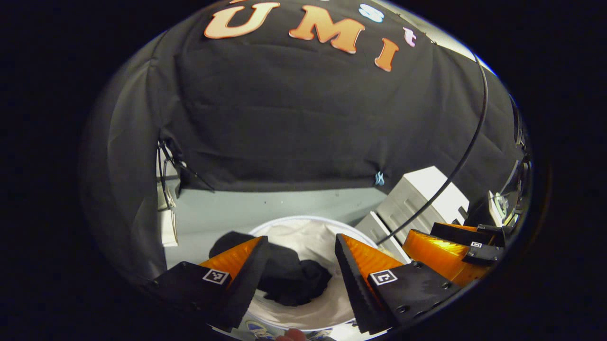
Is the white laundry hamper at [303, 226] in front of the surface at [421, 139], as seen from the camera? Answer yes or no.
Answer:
Yes
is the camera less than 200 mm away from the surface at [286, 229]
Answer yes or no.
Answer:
No
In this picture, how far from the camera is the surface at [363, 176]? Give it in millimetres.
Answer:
1202 mm
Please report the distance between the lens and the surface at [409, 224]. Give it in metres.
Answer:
0.483 m
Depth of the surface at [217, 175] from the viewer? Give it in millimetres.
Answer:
909 mm
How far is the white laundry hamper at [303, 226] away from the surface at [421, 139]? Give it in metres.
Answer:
1.040 m
